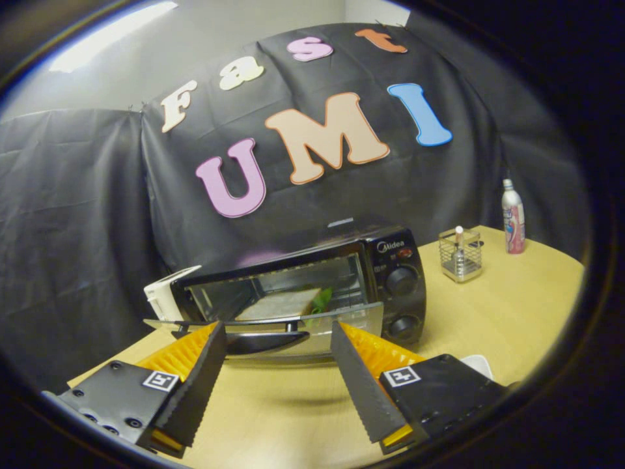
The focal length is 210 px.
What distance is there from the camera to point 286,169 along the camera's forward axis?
71.0cm

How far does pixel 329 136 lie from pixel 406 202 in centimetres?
35.8

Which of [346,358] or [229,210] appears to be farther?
[229,210]

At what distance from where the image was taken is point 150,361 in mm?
63

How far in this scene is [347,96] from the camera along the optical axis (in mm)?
602

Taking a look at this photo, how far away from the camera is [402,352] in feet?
0.30

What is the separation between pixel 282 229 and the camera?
30.26 inches

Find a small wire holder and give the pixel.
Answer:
(459, 254)

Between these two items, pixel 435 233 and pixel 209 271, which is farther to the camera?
pixel 435 233

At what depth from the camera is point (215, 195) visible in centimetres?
79.8

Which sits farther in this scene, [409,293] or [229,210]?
[229,210]

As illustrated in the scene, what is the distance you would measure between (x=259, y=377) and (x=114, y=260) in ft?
2.77

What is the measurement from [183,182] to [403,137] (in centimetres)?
93.1

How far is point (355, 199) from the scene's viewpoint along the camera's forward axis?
2.271ft

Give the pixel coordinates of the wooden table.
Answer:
(510, 319)

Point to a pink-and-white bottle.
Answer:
[513, 225]

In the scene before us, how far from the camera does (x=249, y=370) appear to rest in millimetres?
268

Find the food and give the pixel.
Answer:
(282, 303)

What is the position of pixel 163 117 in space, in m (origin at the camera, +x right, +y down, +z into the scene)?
(-0.775, -0.762, 0.776)

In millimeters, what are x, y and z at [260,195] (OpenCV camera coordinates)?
(-186, -167, 754)

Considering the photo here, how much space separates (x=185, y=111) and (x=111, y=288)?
1.02 m

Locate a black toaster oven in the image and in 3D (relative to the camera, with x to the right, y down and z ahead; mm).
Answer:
(381, 260), at (71, 30, 208)
